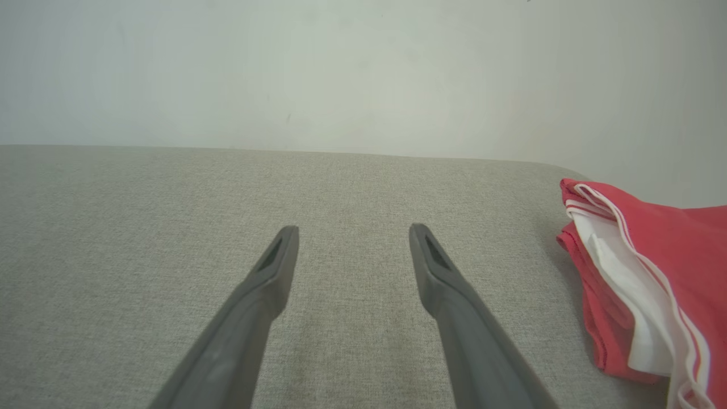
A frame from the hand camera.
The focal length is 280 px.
- Which is closer to where the photo was taken from, the point at x=505, y=62 or the garment seen at x=659, y=283?
- the garment seen at x=659, y=283
- What's the camera depth reading for the point at x=410, y=200? Roughly is fine.
- 286 mm
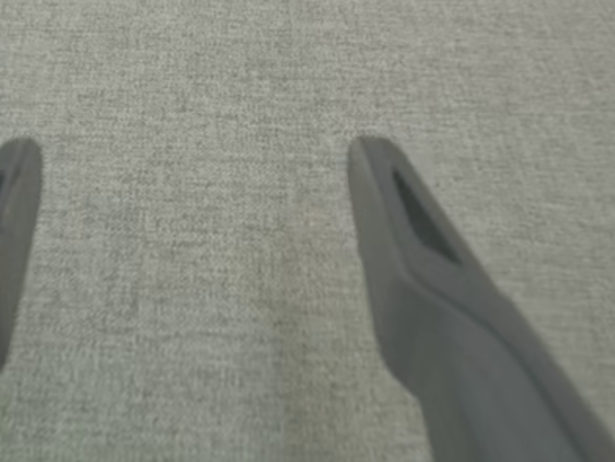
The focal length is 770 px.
- Which is closer to where the photo was taken from, the point at x=320, y=14 or the point at x=204, y=107?
- the point at x=204, y=107
- What's the camera depth reading for the point at x=21, y=7? Roughly is fine.
- 204 mm
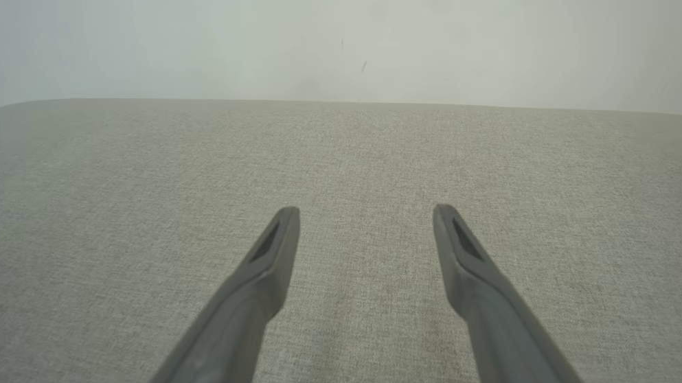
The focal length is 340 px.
- Which is closer to where the photo was taken from, the point at x=145, y=342 or the point at x=398, y=32?
- the point at x=145, y=342
- What's the camera depth reading for the point at x=262, y=202? Roughly is fine.
- 244 mm
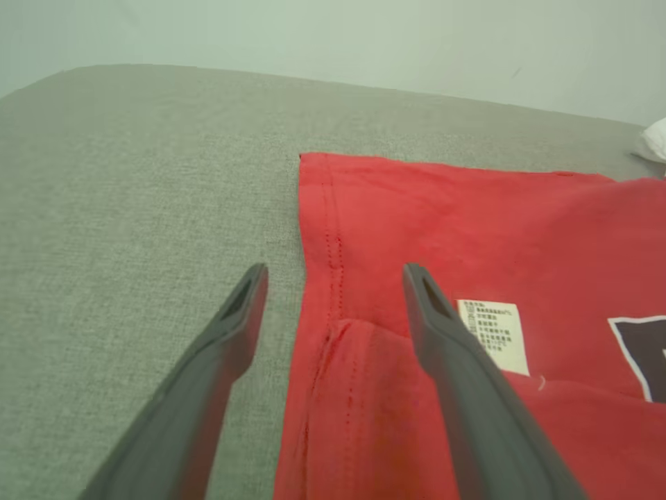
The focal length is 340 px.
- Which is closer to where the photo was taken from, the point at x=429, y=119 or the cloth seen at x=441, y=228?
- the cloth seen at x=441, y=228
- What's the camera depth reading for the point at x=112, y=283? Roughly is fine.
- 148 mm
